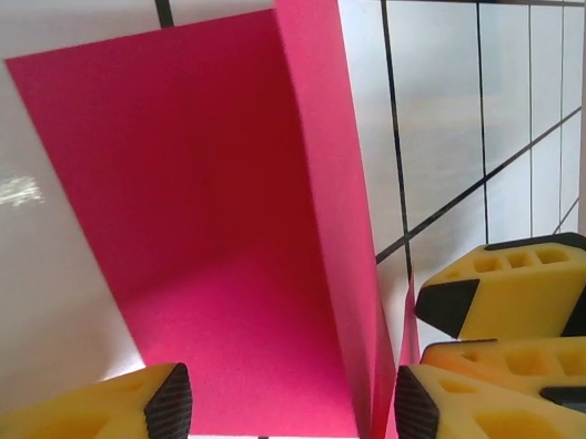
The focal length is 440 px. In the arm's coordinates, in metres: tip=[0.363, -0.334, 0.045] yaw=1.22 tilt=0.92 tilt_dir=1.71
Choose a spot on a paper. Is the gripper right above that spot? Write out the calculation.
Paper: at (201, 141)
Where the gripper would land: (199, 348)
Gap right in the image ≈ 0.000 m
Gap up in the image ≈ 0.054 m
Image right, in the arm's axes = (cos(yaw), sin(yaw)) = (cos(1.22), sin(1.22)) = (0.344, 0.939)
Image up, in the arm's axes = (-sin(yaw), cos(yaw)) = (-0.939, 0.344)
Move = gap right × image right + gap up × image up = 0.000 × (0.344, 0.939) + 0.054 × (-0.939, 0.344) = (-0.051, 0.019) m
Target = tip + move = (0.363, -0.334) + (-0.051, 0.019) = (0.312, -0.315) m
Distance to move = √((-0.051)² + 0.019²) = 0.054 m
Lined up (within 0.02 m)? 0.054 ≥ 0.02, so no
